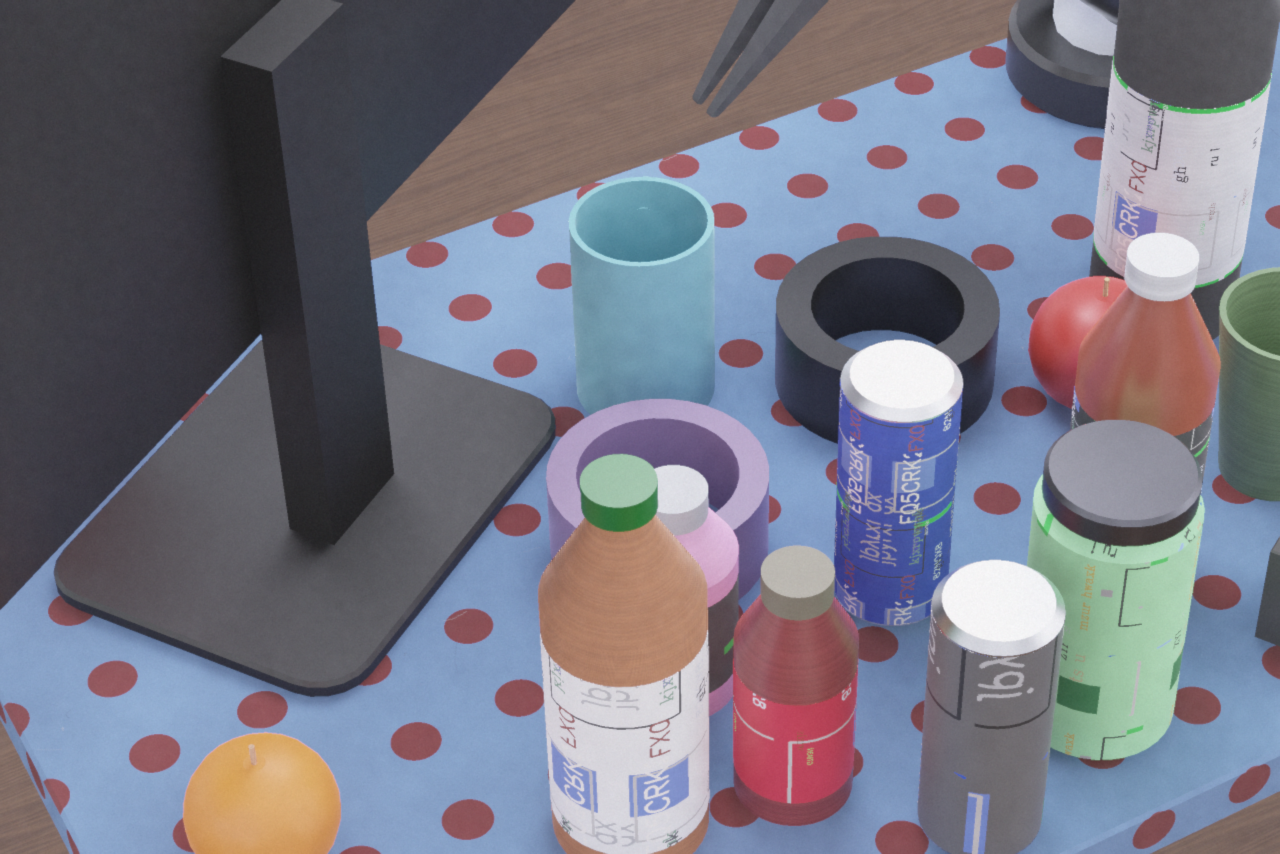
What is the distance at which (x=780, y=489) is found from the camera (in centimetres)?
135.5

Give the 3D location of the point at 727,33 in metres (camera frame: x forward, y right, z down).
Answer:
(1.370, 0.043, -0.193)

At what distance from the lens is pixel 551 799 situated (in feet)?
3.90

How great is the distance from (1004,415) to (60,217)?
1.697ft

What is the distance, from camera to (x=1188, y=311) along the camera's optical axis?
118.9 centimetres

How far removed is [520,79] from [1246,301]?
5.576 feet

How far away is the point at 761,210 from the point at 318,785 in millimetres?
493

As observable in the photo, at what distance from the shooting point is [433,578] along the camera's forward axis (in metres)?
1.30

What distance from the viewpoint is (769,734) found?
116.3cm

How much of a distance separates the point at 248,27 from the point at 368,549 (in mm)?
274

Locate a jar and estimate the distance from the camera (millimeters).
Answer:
(1118, 579), 1141 millimeters

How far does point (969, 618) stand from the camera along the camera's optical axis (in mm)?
1103

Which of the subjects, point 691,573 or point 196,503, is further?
point 196,503

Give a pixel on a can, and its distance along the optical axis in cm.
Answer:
[895,480], 121.9 cm

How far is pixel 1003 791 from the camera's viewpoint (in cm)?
114.7

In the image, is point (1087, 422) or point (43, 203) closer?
point (43, 203)

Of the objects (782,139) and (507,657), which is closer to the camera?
(507,657)

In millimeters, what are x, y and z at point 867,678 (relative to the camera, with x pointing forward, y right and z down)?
(1262, 103, 114)

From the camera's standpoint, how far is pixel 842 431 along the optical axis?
122.5 centimetres
